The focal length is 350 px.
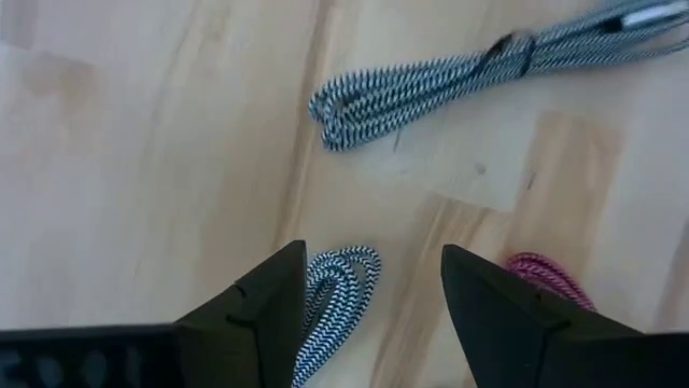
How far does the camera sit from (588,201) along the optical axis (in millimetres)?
159

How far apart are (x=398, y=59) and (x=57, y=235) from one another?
155 millimetres

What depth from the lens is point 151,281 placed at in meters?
0.143

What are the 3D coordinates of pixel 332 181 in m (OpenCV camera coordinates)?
(-0.006, -0.007, 0.146)

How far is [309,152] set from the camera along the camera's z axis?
0.144 metres

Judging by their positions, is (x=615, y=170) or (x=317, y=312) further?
(x=615, y=170)

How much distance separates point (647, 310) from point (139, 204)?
0.237 meters

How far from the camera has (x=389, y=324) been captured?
6.10 inches

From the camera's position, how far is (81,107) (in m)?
0.134

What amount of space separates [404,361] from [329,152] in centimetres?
9.9

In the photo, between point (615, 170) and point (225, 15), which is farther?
point (615, 170)

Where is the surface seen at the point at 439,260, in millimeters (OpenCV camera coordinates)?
(41, 28, 154)

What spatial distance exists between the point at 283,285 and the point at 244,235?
7.4cm

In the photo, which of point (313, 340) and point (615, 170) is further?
point (615, 170)

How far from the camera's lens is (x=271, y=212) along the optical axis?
0.477 feet

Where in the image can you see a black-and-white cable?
[338,286]

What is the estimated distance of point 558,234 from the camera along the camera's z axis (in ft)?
0.521

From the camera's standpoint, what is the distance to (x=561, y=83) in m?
0.152
